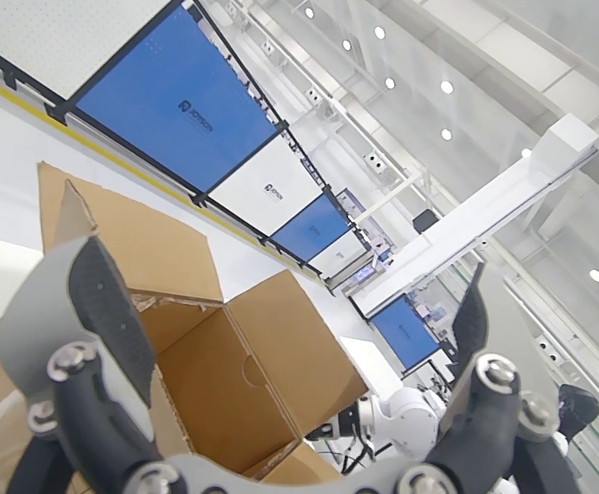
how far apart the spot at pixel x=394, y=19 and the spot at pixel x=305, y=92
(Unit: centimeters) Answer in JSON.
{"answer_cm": 203.3}
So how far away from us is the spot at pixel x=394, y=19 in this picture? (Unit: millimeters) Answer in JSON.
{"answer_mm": 6191}
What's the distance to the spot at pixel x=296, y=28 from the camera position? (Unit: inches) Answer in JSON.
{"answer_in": 300.4}
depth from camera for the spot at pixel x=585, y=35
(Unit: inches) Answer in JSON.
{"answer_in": 172.2}
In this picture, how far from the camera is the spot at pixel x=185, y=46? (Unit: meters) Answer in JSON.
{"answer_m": 2.376}
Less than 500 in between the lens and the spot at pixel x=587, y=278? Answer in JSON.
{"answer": true}
